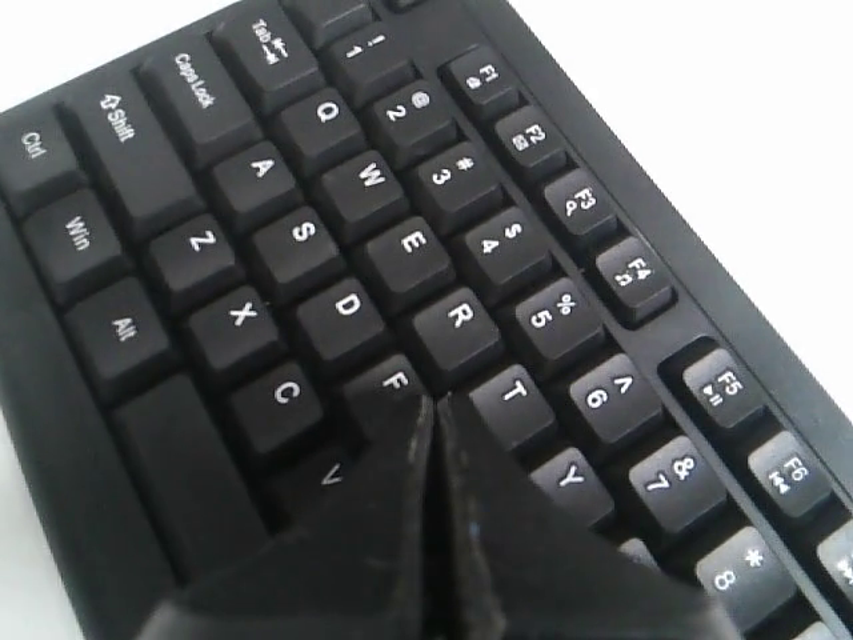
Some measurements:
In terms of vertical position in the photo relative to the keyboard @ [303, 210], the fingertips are further down.
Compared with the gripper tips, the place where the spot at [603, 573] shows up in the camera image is lower.
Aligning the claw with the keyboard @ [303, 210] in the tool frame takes 0.027 m to the left and 0.041 m up.
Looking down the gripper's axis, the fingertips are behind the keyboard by 0.037 m.
